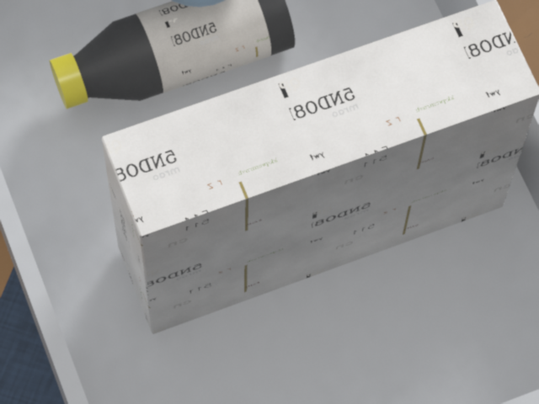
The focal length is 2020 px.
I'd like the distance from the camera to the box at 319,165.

Seen from the camera, the box at 319,165 lies at a depth of 0.999 m.

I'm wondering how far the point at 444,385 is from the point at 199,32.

As the crow flies, the point at 199,32 to the point at 444,385 is 0.244 m.

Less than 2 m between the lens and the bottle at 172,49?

yes

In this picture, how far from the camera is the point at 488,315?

The point at 488,315 is at a depth of 1.130 m.

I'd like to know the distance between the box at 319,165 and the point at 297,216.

The vector from the box at 319,165 to the point at 297,216 has a length of 0.052 m.

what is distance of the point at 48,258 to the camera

The z-distance from the camera to the point at 48,258 is 1.147 m.

